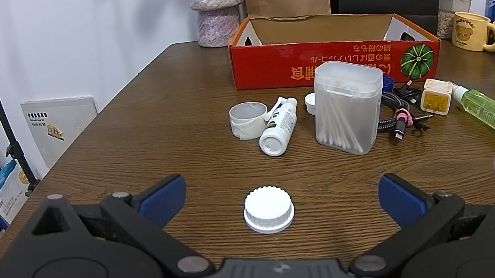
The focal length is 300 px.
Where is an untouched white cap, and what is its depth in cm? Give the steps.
Location: (267, 205)
Edges: (244, 210), (294, 210)
Apparent size = 294 − 244 = 50 px
True size ≈ 4.0 cm
Depth = focal length × true size ÷ apparent size = 300 × 4.0 ÷ 50 = 24.0 cm
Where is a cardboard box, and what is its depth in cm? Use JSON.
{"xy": [272, 51], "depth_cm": 43.8}
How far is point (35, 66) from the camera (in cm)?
83.2
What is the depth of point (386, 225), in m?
0.219
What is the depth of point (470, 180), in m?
0.250
